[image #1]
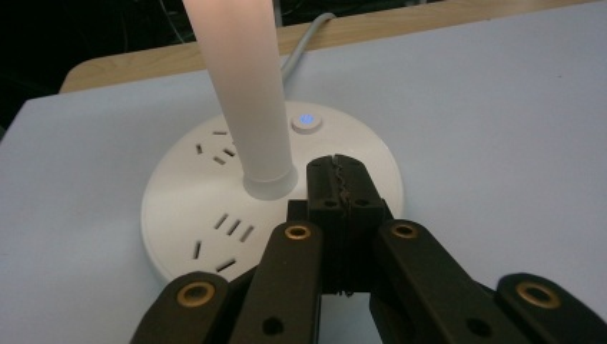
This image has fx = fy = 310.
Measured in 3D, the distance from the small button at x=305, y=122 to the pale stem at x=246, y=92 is 67 mm.
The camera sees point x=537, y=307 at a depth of 53 mm.
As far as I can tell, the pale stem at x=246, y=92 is 94 mm from the camera.
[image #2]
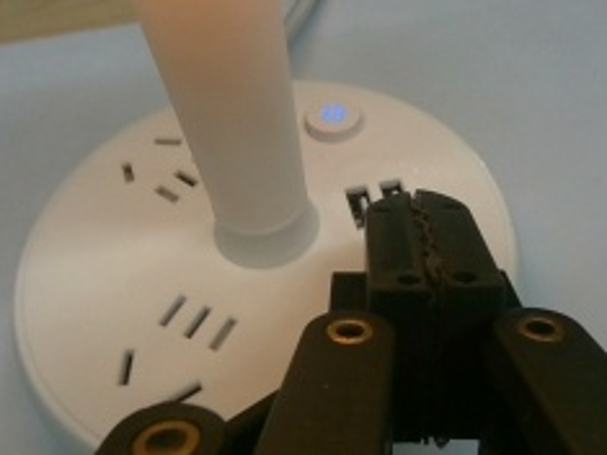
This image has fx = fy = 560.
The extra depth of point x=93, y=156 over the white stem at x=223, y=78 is 66 mm.
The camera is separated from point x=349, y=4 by 247 mm.
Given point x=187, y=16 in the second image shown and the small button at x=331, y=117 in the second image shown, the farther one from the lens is the small button at x=331, y=117 in the second image shown.
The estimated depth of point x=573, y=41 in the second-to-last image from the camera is 249 mm.
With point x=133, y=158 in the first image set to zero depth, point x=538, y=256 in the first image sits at -56 mm.
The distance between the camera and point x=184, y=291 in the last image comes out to 126 mm.
